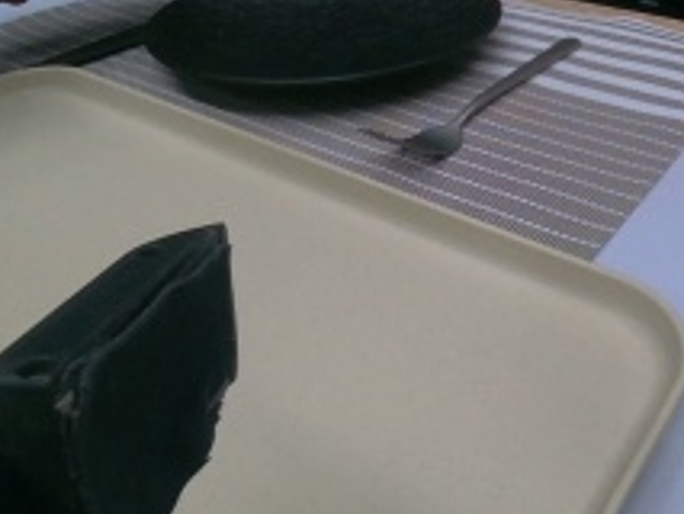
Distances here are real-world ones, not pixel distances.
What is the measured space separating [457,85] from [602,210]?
0.133 m

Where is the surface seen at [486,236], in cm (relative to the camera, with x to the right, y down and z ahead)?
(5.2, -0.7, 24.7)

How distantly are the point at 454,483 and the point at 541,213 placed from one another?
0.129m

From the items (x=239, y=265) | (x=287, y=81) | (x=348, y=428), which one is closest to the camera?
(x=348, y=428)

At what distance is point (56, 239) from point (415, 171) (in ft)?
0.480

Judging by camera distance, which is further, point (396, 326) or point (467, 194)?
point (467, 194)

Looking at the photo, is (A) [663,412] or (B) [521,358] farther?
(B) [521,358]

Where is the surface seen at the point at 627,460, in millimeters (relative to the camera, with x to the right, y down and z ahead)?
(72, 52, 170)

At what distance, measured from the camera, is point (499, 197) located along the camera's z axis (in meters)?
0.284

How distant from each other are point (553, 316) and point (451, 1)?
0.908 feet

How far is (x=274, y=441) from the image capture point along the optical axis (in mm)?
202

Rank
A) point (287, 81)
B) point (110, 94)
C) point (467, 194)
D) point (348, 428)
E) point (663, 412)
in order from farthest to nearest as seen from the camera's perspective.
1. point (110, 94)
2. point (287, 81)
3. point (467, 194)
4. point (348, 428)
5. point (663, 412)

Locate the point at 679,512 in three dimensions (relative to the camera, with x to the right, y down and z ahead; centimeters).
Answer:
(8.5, 6.5, 16.7)

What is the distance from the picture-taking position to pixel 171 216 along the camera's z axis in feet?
0.974

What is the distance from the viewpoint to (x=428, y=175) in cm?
30.3

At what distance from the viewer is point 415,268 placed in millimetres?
251

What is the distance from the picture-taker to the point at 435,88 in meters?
0.371

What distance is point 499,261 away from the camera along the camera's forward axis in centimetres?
24.4

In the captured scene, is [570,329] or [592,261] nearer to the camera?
[570,329]

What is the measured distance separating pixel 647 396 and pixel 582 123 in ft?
0.567

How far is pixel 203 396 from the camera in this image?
86 millimetres

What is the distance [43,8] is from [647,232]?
0.467 meters

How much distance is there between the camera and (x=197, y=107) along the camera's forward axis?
0.379 meters
